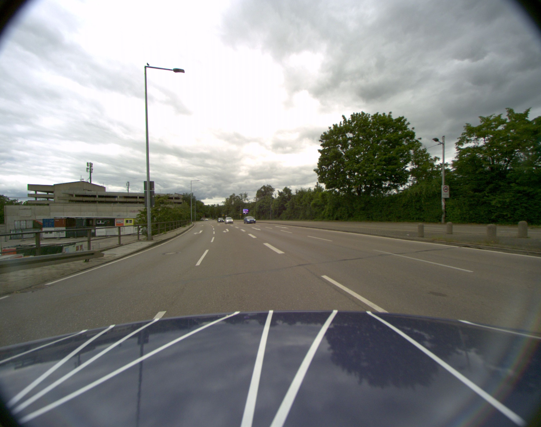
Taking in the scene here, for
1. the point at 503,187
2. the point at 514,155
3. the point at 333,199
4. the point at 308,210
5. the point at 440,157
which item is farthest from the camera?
the point at 308,210

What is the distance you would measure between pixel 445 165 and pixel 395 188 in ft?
18.5

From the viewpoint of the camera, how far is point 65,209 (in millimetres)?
78975

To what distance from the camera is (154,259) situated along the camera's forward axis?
8026 mm

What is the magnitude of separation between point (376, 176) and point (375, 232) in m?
11.3

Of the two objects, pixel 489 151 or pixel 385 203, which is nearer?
pixel 489 151

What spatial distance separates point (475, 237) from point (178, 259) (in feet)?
48.0

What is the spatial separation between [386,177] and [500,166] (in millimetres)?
9690

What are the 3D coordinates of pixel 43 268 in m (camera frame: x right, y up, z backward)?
(-6.36, -1.48, -5.30)

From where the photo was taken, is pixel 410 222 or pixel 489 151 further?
pixel 410 222

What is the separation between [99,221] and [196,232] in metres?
63.2

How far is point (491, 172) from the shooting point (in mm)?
15762

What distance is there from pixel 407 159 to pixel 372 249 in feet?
63.7

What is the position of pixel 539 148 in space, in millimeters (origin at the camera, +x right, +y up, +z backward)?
(18656, 4672, -13215)

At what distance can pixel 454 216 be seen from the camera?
17882 mm

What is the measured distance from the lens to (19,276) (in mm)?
4769

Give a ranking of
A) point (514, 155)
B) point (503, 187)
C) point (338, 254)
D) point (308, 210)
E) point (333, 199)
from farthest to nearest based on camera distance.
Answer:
point (308, 210) > point (333, 199) > point (514, 155) > point (503, 187) > point (338, 254)

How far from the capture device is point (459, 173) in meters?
18.8

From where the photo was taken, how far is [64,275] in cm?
577

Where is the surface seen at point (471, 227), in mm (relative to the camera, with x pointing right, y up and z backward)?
(16442, -990, -15613)

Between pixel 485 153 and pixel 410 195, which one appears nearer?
pixel 485 153

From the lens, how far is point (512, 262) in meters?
5.66

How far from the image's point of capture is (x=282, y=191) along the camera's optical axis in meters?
56.6
